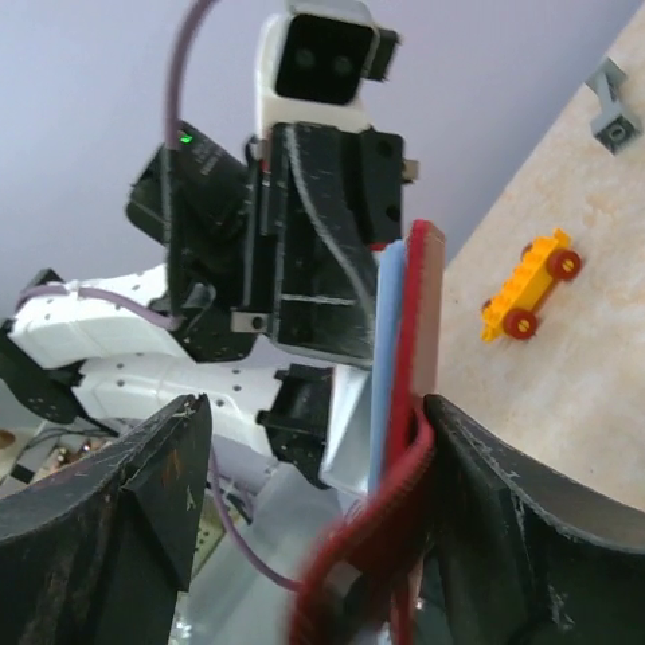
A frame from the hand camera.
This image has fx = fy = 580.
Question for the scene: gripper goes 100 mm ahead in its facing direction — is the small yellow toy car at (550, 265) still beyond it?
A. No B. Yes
B. Yes

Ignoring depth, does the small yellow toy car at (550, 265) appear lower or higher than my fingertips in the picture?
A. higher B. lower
A. higher

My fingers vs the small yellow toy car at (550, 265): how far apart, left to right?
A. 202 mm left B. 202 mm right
B. 202 mm right

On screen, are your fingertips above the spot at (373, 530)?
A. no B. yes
B. yes

